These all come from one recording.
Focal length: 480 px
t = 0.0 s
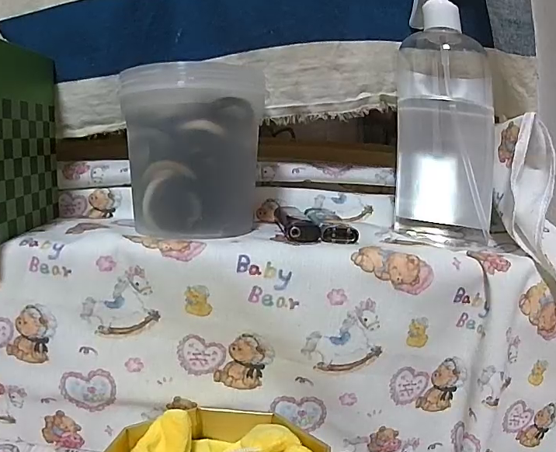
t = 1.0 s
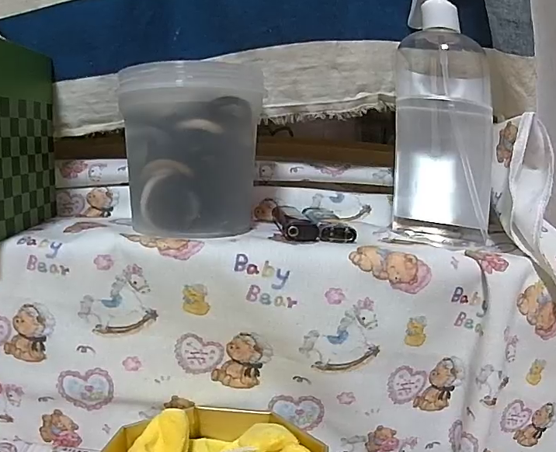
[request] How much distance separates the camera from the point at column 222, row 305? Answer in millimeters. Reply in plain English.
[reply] That's 263 millimetres.
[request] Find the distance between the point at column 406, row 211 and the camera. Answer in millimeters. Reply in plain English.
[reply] I'd say 325 millimetres.
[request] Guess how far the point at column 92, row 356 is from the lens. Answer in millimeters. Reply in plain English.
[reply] Roughly 261 millimetres from the viewpoint.
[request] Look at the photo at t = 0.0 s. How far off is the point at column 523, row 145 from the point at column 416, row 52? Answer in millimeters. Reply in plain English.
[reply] approx 94 millimetres
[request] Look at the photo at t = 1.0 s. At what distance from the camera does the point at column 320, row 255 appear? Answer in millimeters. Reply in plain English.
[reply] The depth is 265 millimetres.
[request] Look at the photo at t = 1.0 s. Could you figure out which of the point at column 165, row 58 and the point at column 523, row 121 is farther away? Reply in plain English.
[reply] The point at column 165, row 58 is farther.
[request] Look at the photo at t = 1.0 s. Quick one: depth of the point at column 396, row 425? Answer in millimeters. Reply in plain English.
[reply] Depth: 278 millimetres.
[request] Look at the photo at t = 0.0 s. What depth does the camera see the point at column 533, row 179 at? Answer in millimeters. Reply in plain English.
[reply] Approximately 287 millimetres.
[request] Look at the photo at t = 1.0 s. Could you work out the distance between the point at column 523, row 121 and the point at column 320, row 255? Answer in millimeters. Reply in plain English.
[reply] Around 178 millimetres.
